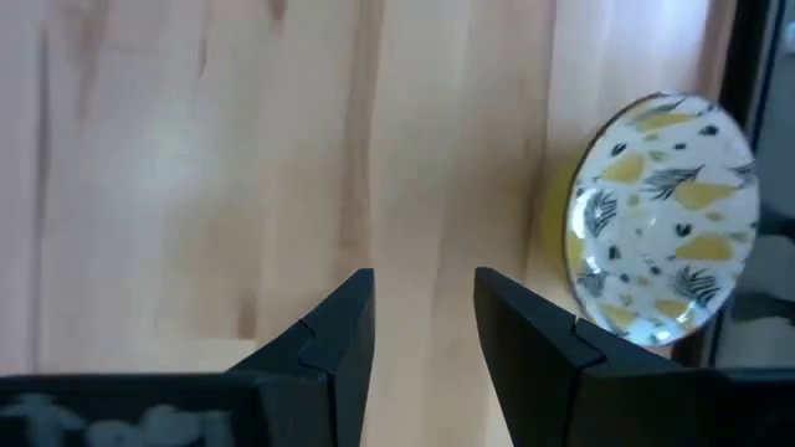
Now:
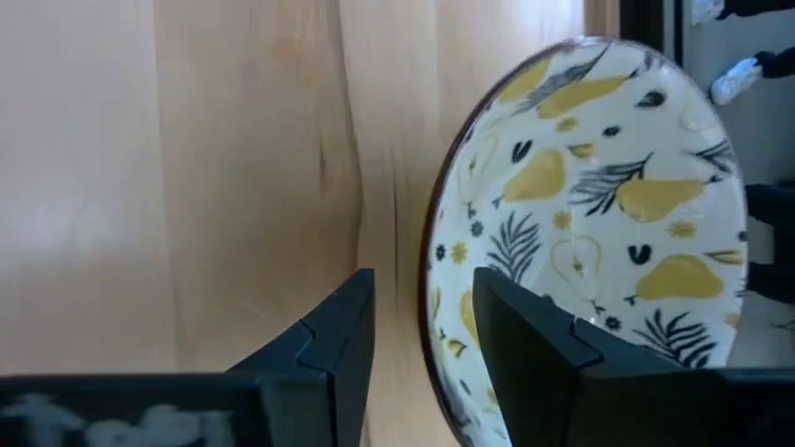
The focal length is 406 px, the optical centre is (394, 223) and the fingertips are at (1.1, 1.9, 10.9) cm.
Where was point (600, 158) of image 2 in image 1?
[669, 163]
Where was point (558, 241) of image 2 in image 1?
[627, 214]
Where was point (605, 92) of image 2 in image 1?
[680, 122]
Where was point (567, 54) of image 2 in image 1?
[664, 100]
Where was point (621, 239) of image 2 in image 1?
[672, 218]
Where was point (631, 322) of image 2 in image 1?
[669, 270]
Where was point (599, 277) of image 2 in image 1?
[652, 241]
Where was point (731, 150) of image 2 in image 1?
[755, 169]
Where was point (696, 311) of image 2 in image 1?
[712, 268]
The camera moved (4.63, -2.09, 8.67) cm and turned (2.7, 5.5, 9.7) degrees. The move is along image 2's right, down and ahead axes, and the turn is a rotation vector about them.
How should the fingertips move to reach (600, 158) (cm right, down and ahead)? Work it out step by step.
In image 1: (669, 163)
Lens distortion: small, but the shift is too small to rely on once the turn is undone
Depth ~ 13.1 cm
Right of the camera = (x - centre x) * depth / focal length = (600 - 394) * 13.1 / 406 = 6.6 cm
Down from the camera = (y - centre y) * depth / focal length = (158 - 223) * 13.1 / 406 = -2.1 cm
Offset = (right, down, depth) - fingertips = (6.6, -2.1, 13.1) - (1.1, 1.9, 10.9) = (5.5, -4.0, 2.2) cm
Between the fingers? no
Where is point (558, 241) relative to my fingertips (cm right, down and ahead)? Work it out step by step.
In image 1: (627, 214)
Lens distortion: small
Corrected for the turn = (627, 214) rotated by (-2.7, -5.5, -9.7) degrees = (575, 199)
Disparity in y = 199 - 241 = -42 px
Pixels from centre = 199 - 223 = -24 px
Depth = (focal length * move down - pixels from centre * move ahead) / disparity = (406 * (-2.09) - (-24) * 8.67) / (-42) = (-848.54 - (-208.08)) / (-42) = -640.46 / (-42) = 15.2 cm
Right of the camera = (x - centre x) * depth / focal length = (558 - 394) * 15.2 / 406 = 6.1 cm
Down from the camera = (y - centre y) * depth / focal length = (241 - 223) * 15.2 / 406 = 0.7 cm
Offset = (right, down, depth) - fingertips = (6.1, 0.7, 15.2) - (1.1, 1.9, 10.9) = (5.0, -1.2, 4.3) cm
Between the fingers? no
